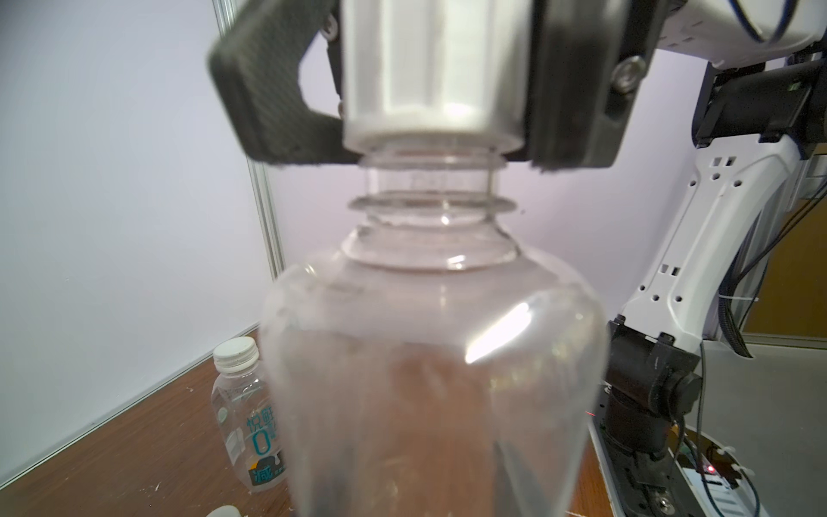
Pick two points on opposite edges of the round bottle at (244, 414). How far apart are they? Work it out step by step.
Actual size: about 16.9 cm
Edges: (225, 341), (264, 489)
Apparent size = sqrt((264 - 225)^2 + (489 - 341)^2) = 153 px
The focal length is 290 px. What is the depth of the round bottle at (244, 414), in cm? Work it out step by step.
Depth = focal length * actual size / apparent size = 290 * 16.9 / 153 = 32.0 cm
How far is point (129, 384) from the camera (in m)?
0.50
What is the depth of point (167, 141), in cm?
51.6
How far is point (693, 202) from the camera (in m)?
0.28
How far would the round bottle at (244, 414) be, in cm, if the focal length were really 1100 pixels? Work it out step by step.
Depth = focal length * actual size / apparent size = 1100 * 16.9 / 153 = 121.5 cm
